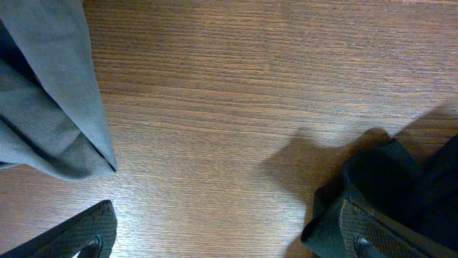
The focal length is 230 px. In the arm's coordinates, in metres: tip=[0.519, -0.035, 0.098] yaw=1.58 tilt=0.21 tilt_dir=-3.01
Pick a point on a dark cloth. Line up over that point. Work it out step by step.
Dark cloth: at (409, 190)
Where the gripper would land: (232, 139)
Gap right in the picture ≈ 0.148 m
Gap up in the picture ≈ -0.038 m
Picture right, in the arm's axes = (cos(yaw), sin(yaw)) = (cos(1.58), sin(1.58)) = (-0.009, 1.000)
Picture up, in the arm's axes = (-sin(yaw), cos(yaw)) = (-1.000, -0.009)
Move = gap right × picture right + gap up × picture up = 0.148 × (-0.009, 1.000) + (-0.038) × (-1.000, -0.009) = (0.037, 0.148) m
Target = tip + move = (0.519, -0.035) + (0.037, 0.148) = (0.556, 0.113) m
Distance to move = √(0.037² + 0.148²) = 0.153 m
Lined up before moving (within 0.02 m)? 0.153 ≥ 0.02, so no
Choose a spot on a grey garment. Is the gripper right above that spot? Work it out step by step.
Grey garment: at (54, 135)
Where the gripper would land: (232, 139)
Gap right in the picture ≈ -0.099 m
Gap up in the picture ≈ 0.021 m
Picture right, in the arm's axes = (cos(yaw), sin(yaw)) = (cos(1.58), sin(1.58)) = (-0.009, 1.000)
Picture up, in the arm's axes = (-sin(yaw), cos(yaw)) = (-1.000, -0.009)
Move = gap right × picture right + gap up × picture up = -0.099 × (-0.009, 1.000) + 0.021 × (-1.000, -0.009) = (-0.020, -0.099) m
Target = tip + move = (0.519, -0.035) + (-0.020, -0.099) = (0.499, -0.134) m
Distance to move = √((-0.020)² + (-0.099)²) = 0.101 m
Lined up (within 0.02 m)? 0.101 ≥ 0.02, so no
